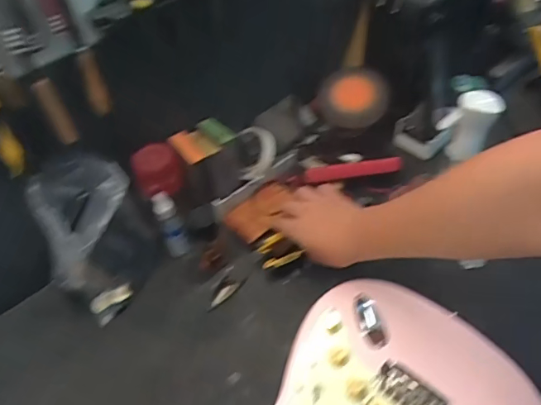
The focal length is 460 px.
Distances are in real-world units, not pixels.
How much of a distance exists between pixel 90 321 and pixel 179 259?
0.513 feet

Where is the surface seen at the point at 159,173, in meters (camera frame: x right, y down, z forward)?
(-0.160, -0.041, 0.660)

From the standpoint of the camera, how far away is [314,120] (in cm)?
83.0

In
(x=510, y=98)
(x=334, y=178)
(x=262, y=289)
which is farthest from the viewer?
(x=510, y=98)

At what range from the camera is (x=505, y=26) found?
964mm

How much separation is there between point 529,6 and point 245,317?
0.916 m

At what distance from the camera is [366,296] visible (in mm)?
625

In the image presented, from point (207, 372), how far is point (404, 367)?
10.26 inches

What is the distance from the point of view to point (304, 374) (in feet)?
1.842

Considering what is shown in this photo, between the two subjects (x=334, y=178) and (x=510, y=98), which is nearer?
(x=334, y=178)

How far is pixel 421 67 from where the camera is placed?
2.951 feet

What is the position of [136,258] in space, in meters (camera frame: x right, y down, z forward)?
(-0.202, 0.084, 0.695)

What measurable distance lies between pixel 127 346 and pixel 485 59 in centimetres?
87.9

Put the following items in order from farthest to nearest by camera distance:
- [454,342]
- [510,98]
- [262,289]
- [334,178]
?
1. [510,98]
2. [334,178]
3. [262,289]
4. [454,342]

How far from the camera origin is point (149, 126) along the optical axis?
2.446ft

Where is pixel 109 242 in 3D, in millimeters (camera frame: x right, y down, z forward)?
(-230, 57, 657)

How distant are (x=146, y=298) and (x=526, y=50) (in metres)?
0.993

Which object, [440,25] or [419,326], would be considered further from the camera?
[440,25]

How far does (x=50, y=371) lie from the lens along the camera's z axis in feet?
2.136

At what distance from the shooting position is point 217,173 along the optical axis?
0.722 m

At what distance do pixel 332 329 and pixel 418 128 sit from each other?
47.2 cm

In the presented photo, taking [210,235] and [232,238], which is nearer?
[210,235]

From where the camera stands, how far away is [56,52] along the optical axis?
48.9 cm
